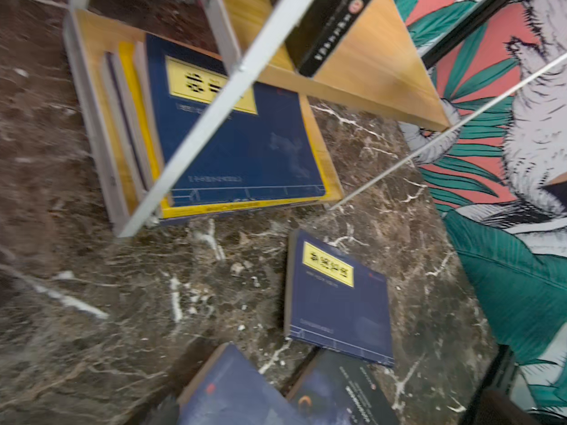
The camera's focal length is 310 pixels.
Suppose the gripper picks items starting from the bottom of the frame and working up. Which of the dark book located at column 336, row 394 or the navy book located at column 336, row 305 does it pick first?
the dark book
If the camera were level and pointing due north, would the yellow cover located at column 170, row 211 be toward the west or east?
west
To group a napkin with the yellow cover located at column 170, row 211, which side of the photo, right or left, should it be placed on?
left
